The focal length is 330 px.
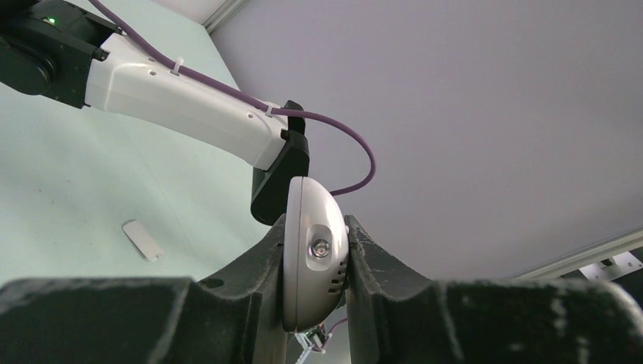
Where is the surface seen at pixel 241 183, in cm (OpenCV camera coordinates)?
(-17.7, 0.3, 70.0)

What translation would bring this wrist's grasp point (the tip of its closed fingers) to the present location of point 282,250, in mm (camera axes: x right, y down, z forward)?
(-12, 3, -44)

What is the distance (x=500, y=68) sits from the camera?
0.73 metres

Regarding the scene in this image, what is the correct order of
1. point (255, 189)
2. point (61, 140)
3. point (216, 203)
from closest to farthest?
point (255, 189) → point (61, 140) → point (216, 203)

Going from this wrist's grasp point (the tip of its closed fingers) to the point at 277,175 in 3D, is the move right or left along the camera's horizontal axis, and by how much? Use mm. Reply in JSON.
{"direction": "left", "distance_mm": 48}

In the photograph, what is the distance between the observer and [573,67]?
0.68 metres

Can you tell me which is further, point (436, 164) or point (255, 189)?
point (436, 164)

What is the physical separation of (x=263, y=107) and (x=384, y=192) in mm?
561

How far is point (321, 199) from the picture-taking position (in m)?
0.10

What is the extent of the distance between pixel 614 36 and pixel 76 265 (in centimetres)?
98.8

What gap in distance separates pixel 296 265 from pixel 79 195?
42.3 centimetres

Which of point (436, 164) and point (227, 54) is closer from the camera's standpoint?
point (436, 164)

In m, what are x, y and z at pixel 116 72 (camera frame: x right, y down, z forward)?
(-0.174, -0.092, 0.271)

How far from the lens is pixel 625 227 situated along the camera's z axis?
26.95 inches

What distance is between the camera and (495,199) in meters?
0.76

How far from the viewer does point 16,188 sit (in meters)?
0.35

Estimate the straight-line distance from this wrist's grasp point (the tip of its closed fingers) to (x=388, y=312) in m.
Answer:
0.09

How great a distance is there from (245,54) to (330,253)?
3.150 feet

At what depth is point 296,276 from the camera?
0.10m

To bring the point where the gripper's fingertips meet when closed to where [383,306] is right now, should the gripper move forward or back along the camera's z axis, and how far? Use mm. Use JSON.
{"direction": "back", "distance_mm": 89}

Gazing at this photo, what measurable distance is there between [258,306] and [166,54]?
77.4 cm

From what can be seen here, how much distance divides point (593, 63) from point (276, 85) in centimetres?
73.7

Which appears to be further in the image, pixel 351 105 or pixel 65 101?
pixel 351 105

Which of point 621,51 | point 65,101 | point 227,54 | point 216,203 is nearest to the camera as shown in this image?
point 65,101

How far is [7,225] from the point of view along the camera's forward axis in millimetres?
326

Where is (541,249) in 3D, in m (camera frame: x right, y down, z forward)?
(0.498, 0.155, 0.741)

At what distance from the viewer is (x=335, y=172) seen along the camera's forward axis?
0.89 m
